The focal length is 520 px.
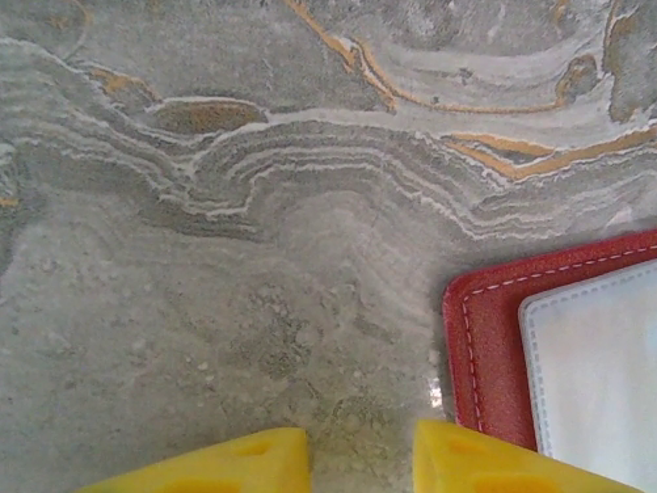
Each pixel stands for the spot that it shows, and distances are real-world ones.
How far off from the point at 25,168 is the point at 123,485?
0.047 metres

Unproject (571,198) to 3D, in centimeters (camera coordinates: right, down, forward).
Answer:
(4.6, -0.9, 9.5)

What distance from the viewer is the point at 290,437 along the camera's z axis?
82 millimetres

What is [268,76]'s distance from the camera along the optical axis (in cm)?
8.1

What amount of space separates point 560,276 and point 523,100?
3.3cm

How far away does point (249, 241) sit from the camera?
84 mm

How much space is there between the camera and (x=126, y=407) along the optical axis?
8.4cm

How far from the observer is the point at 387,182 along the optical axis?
87 mm

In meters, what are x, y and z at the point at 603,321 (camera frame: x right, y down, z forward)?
(0.053, 0.015, 0.096)

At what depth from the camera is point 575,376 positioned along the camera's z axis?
96 mm

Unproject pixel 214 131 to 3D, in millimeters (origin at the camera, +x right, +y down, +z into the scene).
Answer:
(-18, -18, 80)

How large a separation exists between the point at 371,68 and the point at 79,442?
0.077 meters

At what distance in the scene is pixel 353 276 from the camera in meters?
0.089

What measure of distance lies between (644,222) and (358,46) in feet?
0.219

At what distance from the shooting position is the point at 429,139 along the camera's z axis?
8.8cm

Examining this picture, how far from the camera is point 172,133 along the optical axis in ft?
0.260

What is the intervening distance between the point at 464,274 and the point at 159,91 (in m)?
0.059
